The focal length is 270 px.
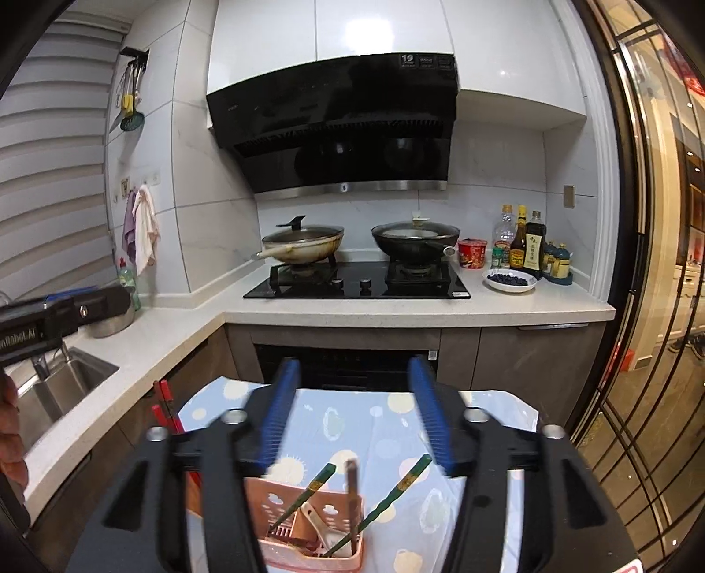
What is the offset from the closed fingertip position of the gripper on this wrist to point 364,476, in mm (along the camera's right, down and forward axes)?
(13, 229, 211)

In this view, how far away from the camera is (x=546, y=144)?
0.91 metres

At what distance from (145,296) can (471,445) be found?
118.7cm

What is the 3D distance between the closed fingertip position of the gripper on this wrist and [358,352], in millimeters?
682

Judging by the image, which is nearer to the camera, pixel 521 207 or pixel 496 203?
pixel 521 207

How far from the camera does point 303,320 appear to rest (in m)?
0.77

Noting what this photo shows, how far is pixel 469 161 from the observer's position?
1.05 metres

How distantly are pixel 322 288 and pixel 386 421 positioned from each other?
0.58 m

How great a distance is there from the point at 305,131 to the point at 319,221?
475mm

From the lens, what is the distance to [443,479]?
0.32 meters

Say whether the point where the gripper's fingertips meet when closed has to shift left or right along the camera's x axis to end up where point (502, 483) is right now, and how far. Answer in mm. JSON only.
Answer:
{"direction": "right", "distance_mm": 33}

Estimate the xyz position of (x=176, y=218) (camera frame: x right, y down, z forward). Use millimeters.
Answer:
(-587, -257, 737)

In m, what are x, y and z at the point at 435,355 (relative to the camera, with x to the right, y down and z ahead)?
(0.238, 0.172, 0.766)

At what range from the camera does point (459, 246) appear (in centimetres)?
108.1

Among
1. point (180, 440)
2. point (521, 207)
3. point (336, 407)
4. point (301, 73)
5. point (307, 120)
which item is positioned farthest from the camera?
point (521, 207)

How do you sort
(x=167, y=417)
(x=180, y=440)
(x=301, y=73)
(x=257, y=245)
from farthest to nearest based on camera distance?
(x=257, y=245) > (x=301, y=73) > (x=167, y=417) > (x=180, y=440)

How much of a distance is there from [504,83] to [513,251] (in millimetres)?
661

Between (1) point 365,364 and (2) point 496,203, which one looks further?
(2) point 496,203

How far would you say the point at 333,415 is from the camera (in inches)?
18.13

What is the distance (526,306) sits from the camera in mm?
694

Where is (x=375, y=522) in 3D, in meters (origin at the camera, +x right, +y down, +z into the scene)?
(0.028, 0.294, 0.266)

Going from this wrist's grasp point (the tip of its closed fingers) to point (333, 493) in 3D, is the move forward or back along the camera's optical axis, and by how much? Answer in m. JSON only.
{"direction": "forward", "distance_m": 0.066}

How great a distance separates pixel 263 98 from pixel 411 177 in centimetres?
67.1

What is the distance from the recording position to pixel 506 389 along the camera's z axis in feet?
2.53

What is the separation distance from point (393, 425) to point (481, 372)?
0.46 metres

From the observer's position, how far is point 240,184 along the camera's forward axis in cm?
110.7
